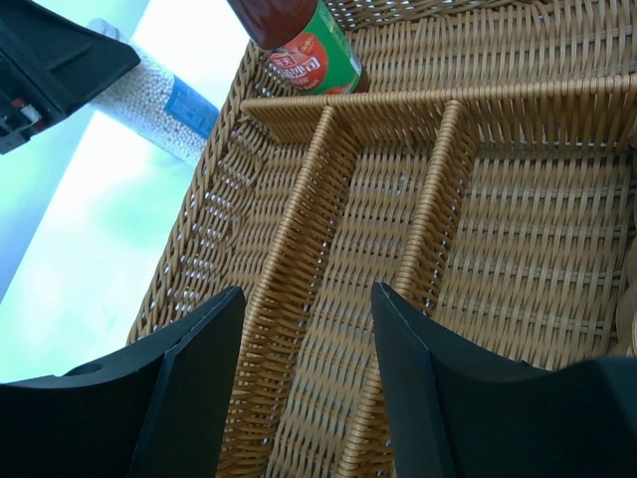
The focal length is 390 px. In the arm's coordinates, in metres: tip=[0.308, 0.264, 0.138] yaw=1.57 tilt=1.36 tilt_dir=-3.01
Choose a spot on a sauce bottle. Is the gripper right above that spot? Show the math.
Sauce bottle: pixel (304, 42)
Where the gripper would land: (407, 342)
Offset right in the picture ≈ -0.019 m
Offset up in the picture ≈ 0.182 m
Picture right, in the arm's axes = (cos(yaw), sin(yaw)) = (cos(1.57), sin(1.57)) = (0.001, 1.000)
Picture up, in the arm's axes = (-sin(yaw), cos(yaw)) = (-1.000, 0.001)
Move = offset right * picture right + offset up * picture up = -0.019 * (0.001, 1.000) + 0.182 * (-1.000, 0.001) = (-0.182, -0.019) m
New position = tip + move = (0.308, 0.264) + (-0.182, -0.019) = (0.126, 0.245) m
Distance to move = sqrt((-0.182)^2 + (-0.019)^2) = 0.183 m
Lined up (within 0.02 m)? 0.183 >= 0.02, so no
